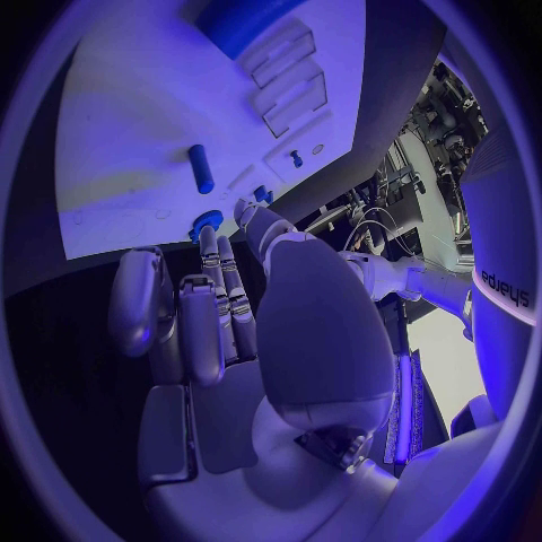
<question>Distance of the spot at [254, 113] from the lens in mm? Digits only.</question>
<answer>126</answer>
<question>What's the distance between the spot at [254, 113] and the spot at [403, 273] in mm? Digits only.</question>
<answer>512</answer>
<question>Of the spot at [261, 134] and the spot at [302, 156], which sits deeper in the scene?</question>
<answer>spot at [302, 156]</answer>
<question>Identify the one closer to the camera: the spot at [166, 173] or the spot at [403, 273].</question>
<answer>spot at [166, 173]</answer>
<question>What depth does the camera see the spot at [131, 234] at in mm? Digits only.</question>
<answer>178</answer>
